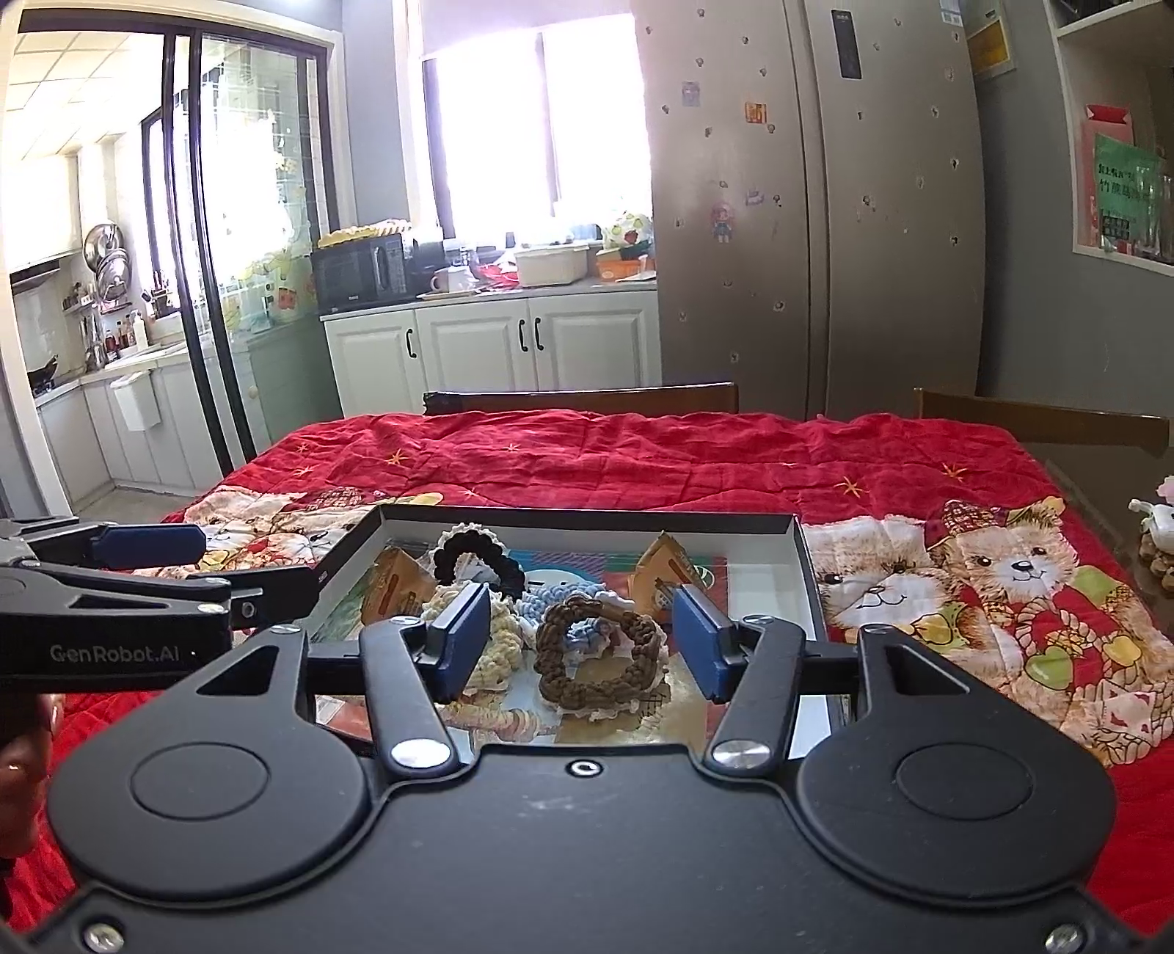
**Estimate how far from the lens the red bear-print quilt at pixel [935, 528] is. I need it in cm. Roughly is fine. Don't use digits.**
Thirty-seven centimetres.

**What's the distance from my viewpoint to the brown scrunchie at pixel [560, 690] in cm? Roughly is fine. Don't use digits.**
Twenty-six centimetres.

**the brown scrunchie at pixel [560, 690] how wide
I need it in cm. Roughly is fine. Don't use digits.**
Six centimetres.

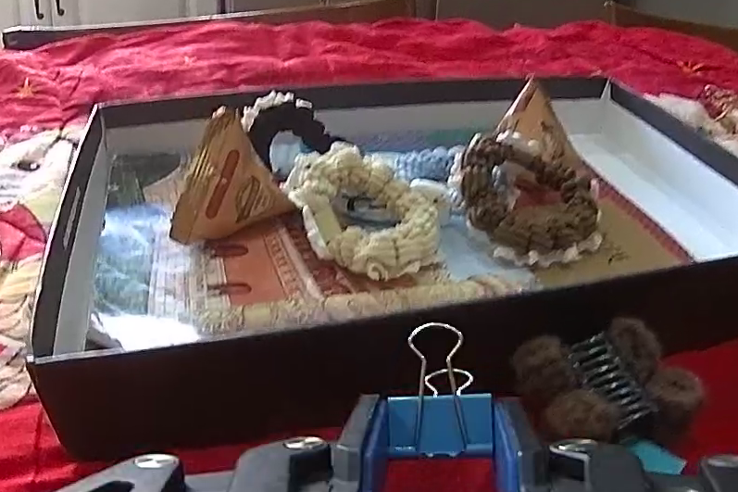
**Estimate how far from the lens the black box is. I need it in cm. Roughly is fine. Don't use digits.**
Nineteen centimetres.

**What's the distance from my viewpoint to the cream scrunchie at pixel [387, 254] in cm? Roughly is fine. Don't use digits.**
Twenty-seven centimetres.

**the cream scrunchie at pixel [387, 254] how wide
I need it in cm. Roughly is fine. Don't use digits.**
Seven centimetres.

